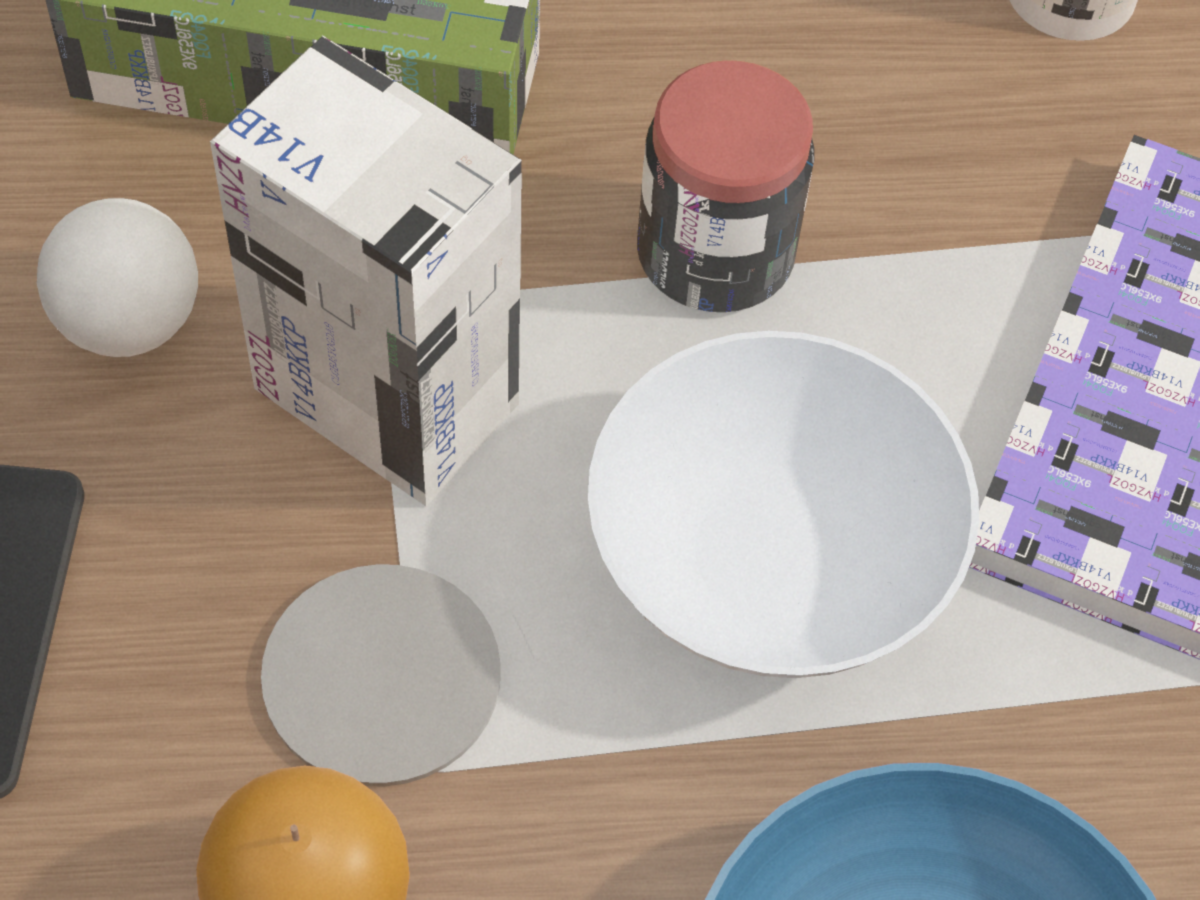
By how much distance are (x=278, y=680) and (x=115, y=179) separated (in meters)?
0.264

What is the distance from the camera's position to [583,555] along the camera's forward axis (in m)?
0.949

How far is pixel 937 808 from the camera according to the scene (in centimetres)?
87.1

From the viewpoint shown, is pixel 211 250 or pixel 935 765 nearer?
pixel 935 765

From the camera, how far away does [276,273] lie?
88.1cm

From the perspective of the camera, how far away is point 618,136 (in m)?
1.060

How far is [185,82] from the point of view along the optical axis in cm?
103.3

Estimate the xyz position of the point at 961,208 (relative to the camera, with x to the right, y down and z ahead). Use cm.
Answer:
(16.5, -11.0, 104.6)

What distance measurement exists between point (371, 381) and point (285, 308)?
0.145ft

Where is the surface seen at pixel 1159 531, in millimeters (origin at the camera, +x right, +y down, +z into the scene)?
(229, 33, 941)

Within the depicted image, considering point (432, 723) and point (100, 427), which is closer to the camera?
point (432, 723)

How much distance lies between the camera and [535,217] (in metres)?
1.035

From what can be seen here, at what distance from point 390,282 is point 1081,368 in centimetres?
32.2

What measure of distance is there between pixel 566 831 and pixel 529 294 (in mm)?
250

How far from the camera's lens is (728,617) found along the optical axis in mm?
932

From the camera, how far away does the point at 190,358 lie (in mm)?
991
